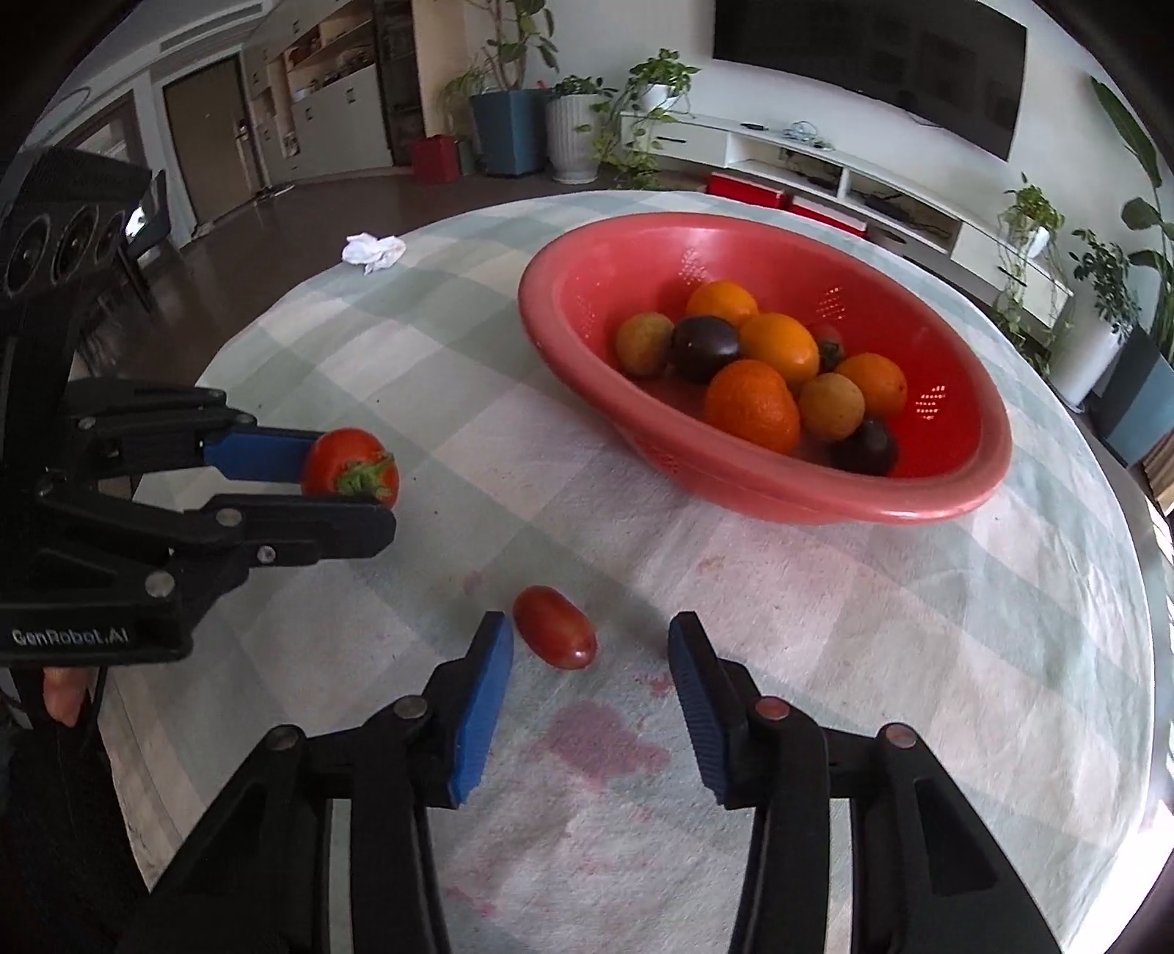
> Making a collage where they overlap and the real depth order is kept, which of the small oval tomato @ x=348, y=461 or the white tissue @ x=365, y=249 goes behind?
The white tissue
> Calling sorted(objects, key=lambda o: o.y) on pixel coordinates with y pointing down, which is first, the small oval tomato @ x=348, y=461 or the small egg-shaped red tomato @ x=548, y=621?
The small oval tomato
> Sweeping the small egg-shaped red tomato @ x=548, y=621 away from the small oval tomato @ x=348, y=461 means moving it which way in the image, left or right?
Right
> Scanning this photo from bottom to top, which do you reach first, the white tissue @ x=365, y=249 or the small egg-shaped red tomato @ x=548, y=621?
The small egg-shaped red tomato
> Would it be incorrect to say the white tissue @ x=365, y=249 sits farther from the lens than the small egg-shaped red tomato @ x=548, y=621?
No
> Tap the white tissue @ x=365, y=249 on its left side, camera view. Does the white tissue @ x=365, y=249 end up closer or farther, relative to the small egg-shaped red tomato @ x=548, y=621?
Closer
